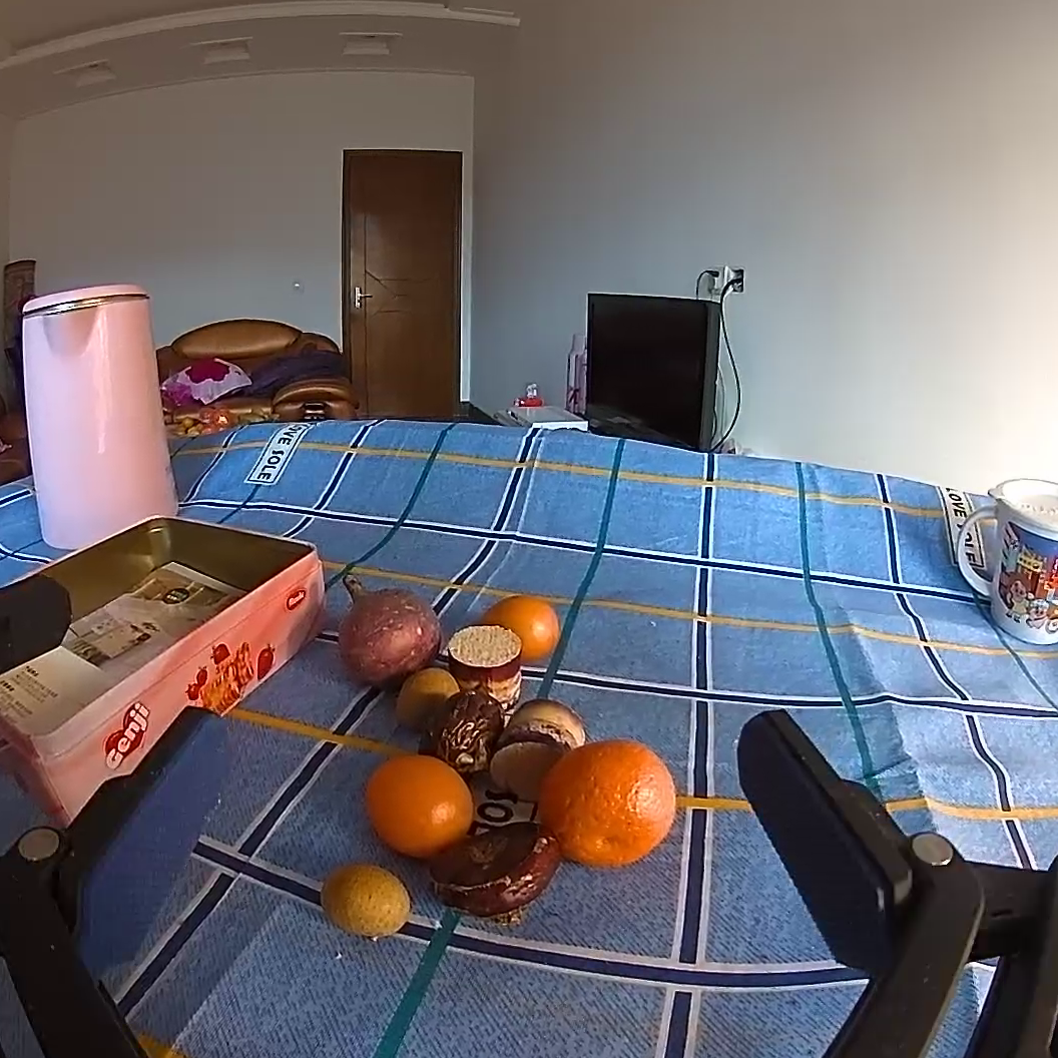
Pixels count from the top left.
- the purple passion fruit width across (meters): 0.048
- straight-line distance the pink kettle at [100, 417] to the purple passion fruit at [388, 641] (meters): 0.338
